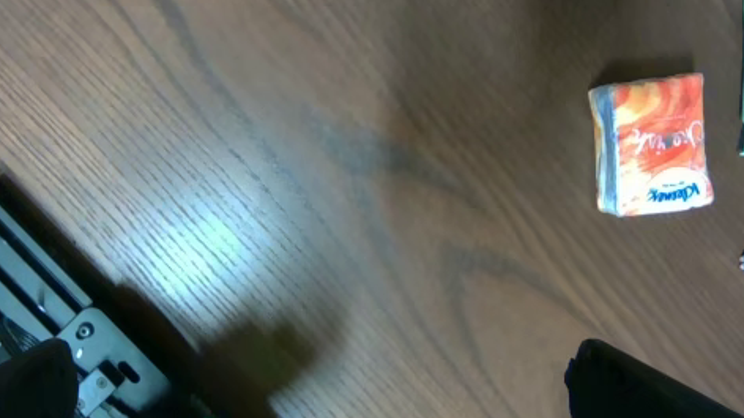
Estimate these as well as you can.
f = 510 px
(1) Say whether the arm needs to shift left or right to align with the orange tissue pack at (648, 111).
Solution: right
